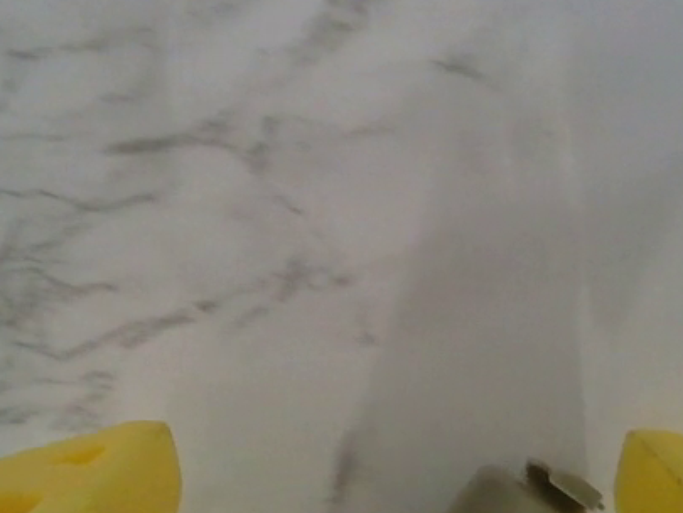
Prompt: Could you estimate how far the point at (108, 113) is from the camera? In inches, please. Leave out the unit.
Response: 4.4

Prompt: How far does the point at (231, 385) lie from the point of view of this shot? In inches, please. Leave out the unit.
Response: 4.2

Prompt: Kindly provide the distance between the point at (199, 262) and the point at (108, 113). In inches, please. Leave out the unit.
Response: 1.1

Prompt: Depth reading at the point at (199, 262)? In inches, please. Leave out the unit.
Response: 4.2

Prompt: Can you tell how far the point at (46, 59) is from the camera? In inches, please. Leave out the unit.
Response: 4.4

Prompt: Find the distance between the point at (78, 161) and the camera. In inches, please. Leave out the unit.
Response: 4.4

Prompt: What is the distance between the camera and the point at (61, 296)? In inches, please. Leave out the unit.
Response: 4.4

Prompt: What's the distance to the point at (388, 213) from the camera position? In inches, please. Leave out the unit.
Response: 4.0

